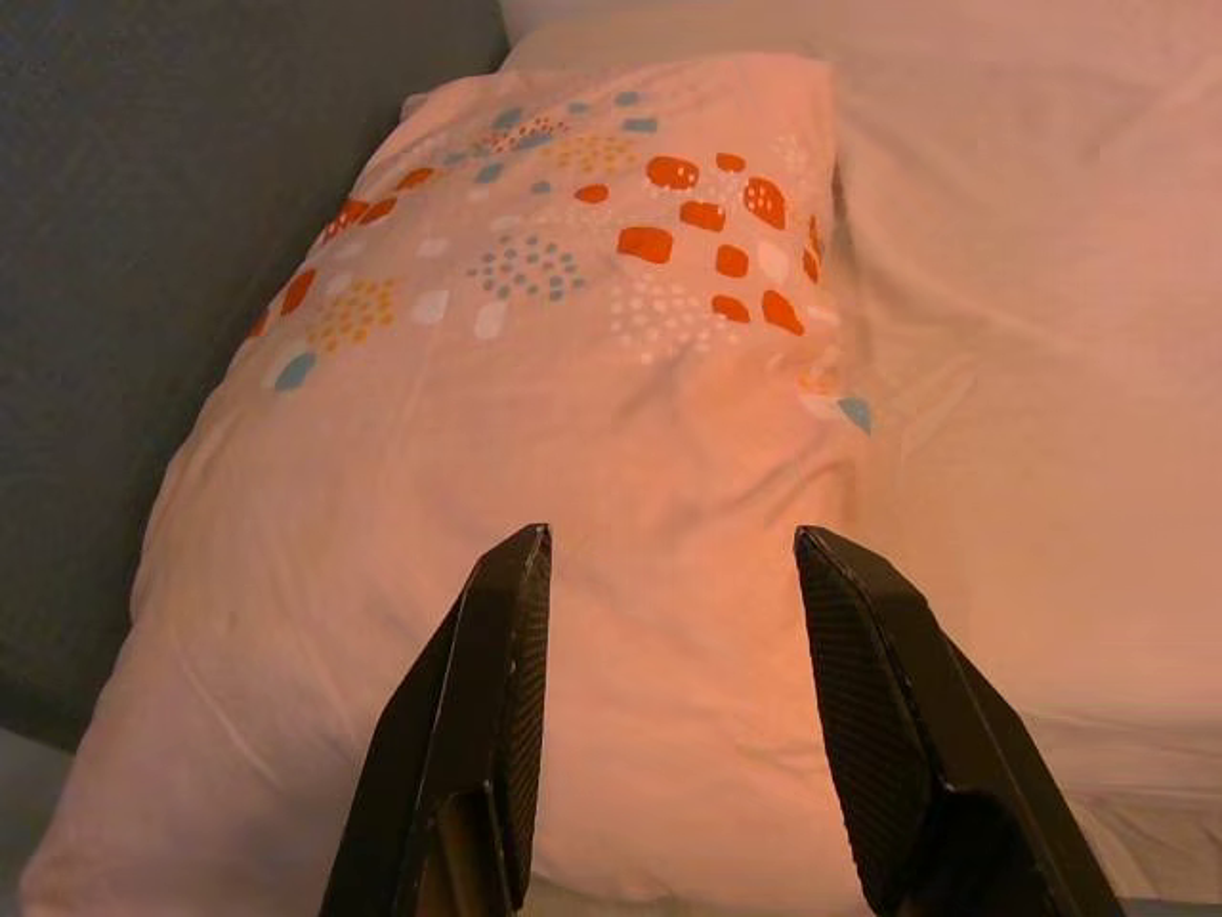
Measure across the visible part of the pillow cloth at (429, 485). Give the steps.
True size ≈ 33.7 cm
Opposite edges: (165, 486), (851, 485)
Size in the image = √((851 - 165)² + (486 - 485)²) = 686 px
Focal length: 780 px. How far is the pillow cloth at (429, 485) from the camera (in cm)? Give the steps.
Distance from the camera = focal length · true size / size in the image = 780 · 33.7 / 686 = 38.3 cm
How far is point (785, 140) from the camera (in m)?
0.54
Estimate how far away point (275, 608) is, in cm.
32.9
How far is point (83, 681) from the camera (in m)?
0.39
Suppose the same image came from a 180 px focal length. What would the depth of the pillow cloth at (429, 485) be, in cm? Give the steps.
Distance from the camera = focal length · true size / size in the image = 180 · 33.7 / 686 = 8.8 cm
